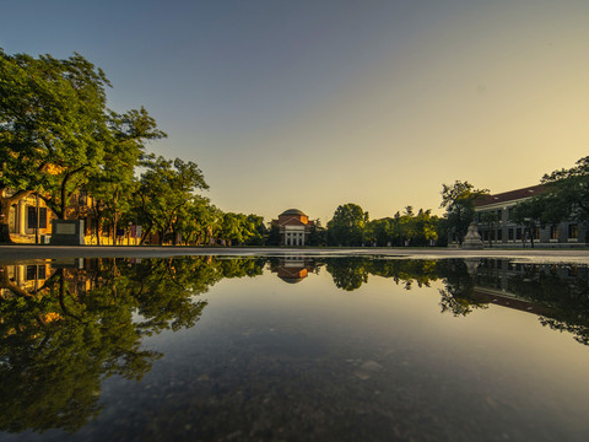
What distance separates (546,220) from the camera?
3534 cm

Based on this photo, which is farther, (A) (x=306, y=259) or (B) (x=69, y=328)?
(A) (x=306, y=259)

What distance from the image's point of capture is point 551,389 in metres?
1.32

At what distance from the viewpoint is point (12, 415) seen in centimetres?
104

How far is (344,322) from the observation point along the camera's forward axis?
8.09 ft

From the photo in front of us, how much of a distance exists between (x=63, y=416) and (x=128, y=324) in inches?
48.2

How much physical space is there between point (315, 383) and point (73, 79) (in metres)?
26.7

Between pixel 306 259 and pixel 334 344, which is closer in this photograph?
pixel 334 344

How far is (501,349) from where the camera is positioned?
186 cm

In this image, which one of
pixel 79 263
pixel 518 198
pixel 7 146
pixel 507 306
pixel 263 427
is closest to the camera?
pixel 263 427

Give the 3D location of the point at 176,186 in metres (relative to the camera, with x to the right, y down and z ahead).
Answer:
(-12.27, -3.56, 31.47)

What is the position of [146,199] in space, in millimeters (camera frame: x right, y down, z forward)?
(-15742, -2231, 32314)

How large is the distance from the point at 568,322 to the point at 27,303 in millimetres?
4656

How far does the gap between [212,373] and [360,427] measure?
2.30 feet

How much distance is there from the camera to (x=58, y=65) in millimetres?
19704

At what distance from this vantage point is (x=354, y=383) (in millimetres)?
1340

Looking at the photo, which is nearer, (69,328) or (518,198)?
(69,328)

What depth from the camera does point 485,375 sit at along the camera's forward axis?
1.46 m

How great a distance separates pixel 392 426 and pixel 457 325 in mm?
1695

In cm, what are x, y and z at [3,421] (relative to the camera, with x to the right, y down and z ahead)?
(-98, 68, 102)

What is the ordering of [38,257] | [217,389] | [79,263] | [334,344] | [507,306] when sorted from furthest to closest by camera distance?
[38,257], [79,263], [507,306], [334,344], [217,389]

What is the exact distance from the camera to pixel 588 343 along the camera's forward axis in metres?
2.01

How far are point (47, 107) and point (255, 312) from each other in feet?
67.4
